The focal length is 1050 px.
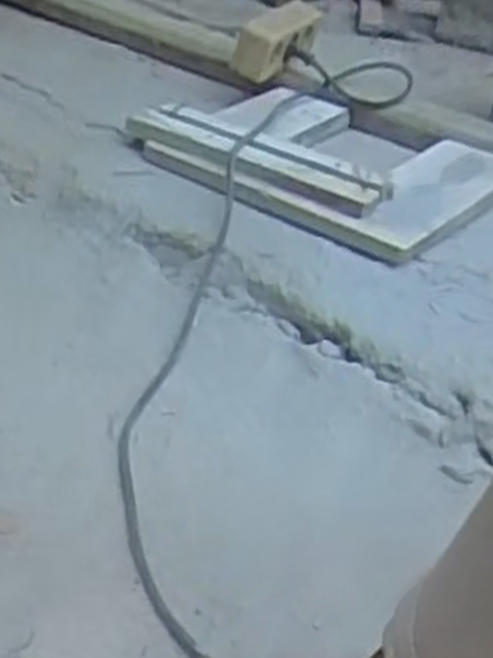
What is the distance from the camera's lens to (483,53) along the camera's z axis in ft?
4.664

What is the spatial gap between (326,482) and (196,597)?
0.147 meters

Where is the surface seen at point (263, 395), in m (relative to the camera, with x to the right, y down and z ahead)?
(0.013, 0.055, 0.857)

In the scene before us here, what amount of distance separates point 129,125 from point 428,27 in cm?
56.0

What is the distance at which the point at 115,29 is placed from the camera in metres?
1.485

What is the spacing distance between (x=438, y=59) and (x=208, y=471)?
836 mm

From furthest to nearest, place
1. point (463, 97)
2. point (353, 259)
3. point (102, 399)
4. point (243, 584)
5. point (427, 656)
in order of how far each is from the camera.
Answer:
point (463, 97)
point (353, 259)
point (102, 399)
point (243, 584)
point (427, 656)

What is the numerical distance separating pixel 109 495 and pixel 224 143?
470 millimetres

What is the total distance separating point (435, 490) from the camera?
0.795 meters

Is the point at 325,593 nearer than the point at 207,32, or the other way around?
the point at 325,593

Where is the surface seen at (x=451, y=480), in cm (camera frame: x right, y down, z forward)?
(15.4, 11.5, 80.1)

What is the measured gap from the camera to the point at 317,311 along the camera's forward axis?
93.5 cm

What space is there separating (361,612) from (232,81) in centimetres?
76.8

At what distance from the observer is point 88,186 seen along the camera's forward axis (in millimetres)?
1081

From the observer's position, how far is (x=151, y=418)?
2.723 feet

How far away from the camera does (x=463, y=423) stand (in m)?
0.832

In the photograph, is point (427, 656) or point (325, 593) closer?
point (427, 656)

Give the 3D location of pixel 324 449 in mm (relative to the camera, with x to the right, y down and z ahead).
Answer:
(60, 93, 815)

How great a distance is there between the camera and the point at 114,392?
0.857 metres

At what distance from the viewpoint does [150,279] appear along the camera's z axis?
992 millimetres

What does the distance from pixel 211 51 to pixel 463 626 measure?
3.867 feet

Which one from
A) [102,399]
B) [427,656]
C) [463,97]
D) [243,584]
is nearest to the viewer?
[427,656]

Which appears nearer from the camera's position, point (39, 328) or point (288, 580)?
point (288, 580)
